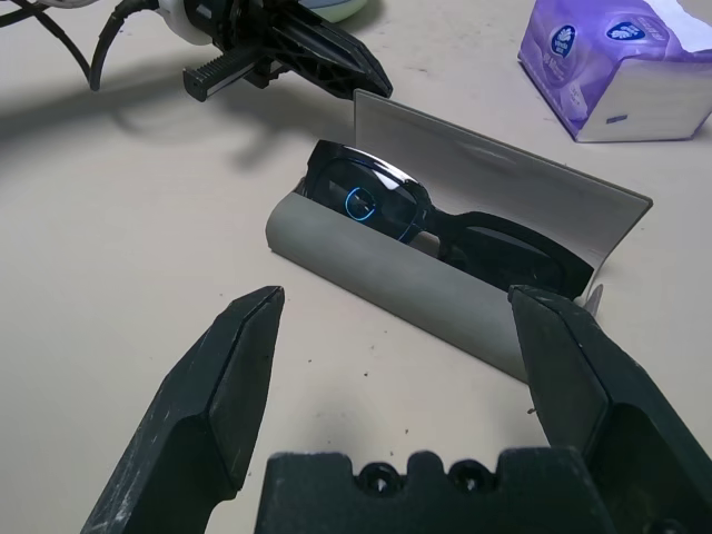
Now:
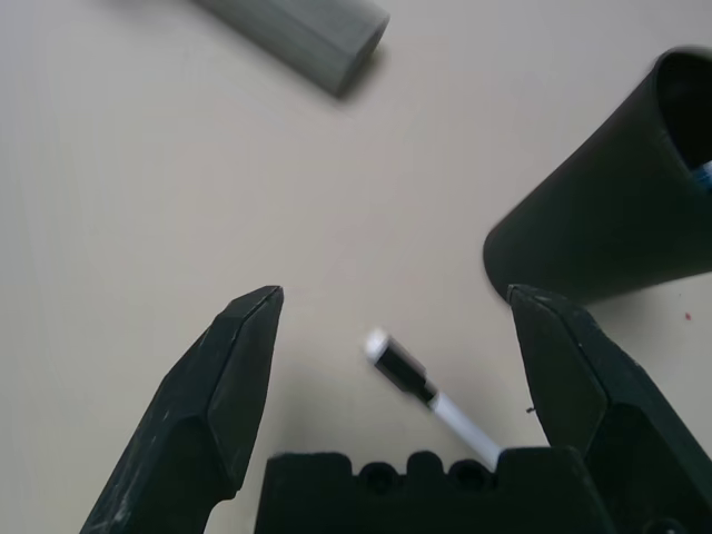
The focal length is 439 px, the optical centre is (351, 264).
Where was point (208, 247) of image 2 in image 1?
out of view
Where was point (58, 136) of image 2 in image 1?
[238, 517]
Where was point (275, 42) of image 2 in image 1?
[481, 329]
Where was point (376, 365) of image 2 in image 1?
out of view
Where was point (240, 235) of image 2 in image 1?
out of view
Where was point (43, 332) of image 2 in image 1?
out of view
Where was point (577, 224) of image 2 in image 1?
out of view
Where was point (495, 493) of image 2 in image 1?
on the gripper
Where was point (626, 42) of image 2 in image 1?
out of view
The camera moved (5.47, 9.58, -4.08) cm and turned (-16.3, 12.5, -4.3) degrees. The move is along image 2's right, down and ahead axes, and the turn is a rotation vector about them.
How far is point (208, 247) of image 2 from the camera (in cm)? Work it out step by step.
In image 1: out of view, so can't triangulate
Depth ≈ 19.5 cm
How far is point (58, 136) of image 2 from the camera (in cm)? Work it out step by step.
In image 1: (238, 517)
Lens distortion: small
With the camera's turn undone = (238, 517) rotated by (16.3, -12.5, 4.3) degrees = (133, 372)
Parallax in y = 372 - 136 = 236 px
Pixels from centre = 372 - 264 = 108 px
Depth = (focal length · move down - pixels from centre · move ahead) / parallax = (439 · 9.58 - 108 · (-4.08)) / 236 = (4205.62 - (-440.64)) / 236 = 4646.26 / 236 = 19.7 cm
